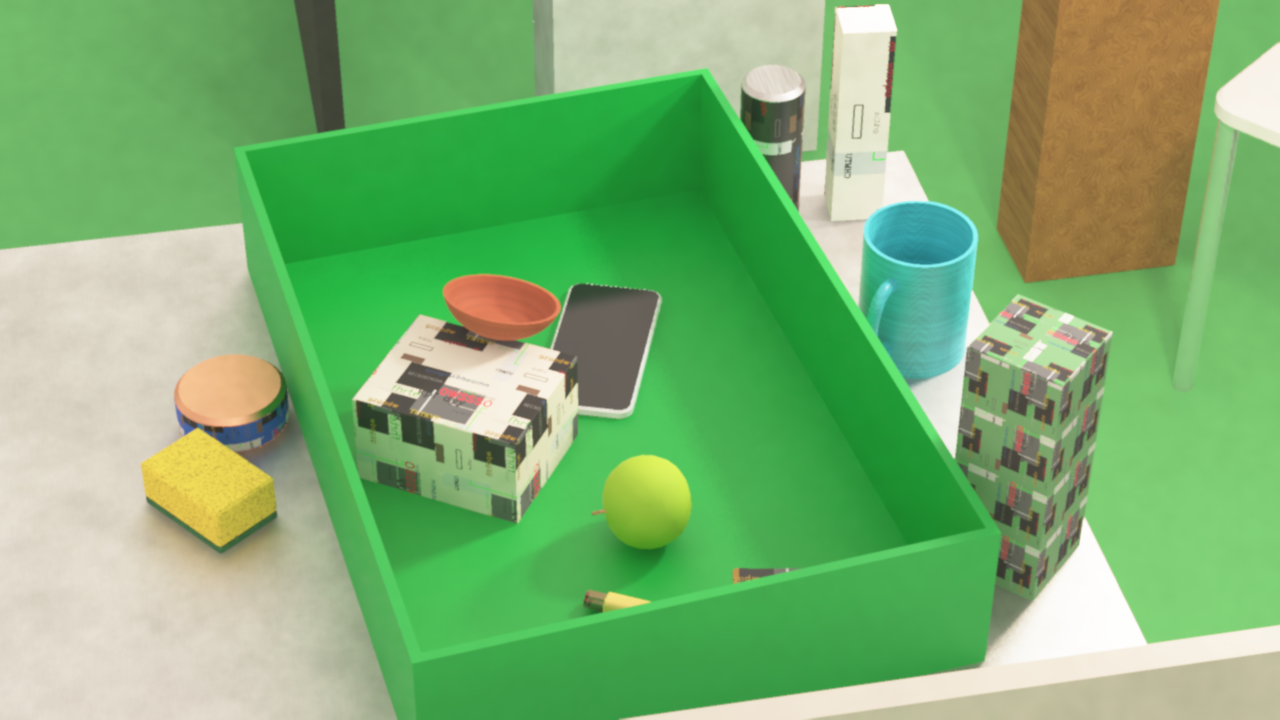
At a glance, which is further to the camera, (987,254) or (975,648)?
(987,254)

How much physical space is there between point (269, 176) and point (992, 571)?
2.295 feet

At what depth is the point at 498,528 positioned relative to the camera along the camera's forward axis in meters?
1.857

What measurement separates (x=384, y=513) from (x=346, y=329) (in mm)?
224

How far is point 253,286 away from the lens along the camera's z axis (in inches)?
82.18

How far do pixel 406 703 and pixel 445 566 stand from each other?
0.190 meters

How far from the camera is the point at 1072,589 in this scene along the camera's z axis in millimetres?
1814

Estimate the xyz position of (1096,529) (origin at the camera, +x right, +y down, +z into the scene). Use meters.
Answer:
(0.579, 0.215, 3.229)

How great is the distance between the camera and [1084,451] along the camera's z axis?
5.817ft

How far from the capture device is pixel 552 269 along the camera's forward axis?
2.103 m

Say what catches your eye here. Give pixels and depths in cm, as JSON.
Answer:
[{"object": "box", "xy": [466, 418], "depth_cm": 183.4}, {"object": "phone", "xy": [607, 344], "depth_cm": 201.2}]

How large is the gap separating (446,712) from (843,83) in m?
0.701

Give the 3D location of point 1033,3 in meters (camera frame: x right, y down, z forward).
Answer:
(0.532, -0.482, 3.443)

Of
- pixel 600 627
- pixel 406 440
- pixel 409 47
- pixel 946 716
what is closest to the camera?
pixel 946 716

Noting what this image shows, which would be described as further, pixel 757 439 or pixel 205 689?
pixel 757 439

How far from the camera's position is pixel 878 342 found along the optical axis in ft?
6.038

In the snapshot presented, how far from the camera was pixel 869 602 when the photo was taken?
1.684 meters

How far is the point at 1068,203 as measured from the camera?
355.2cm
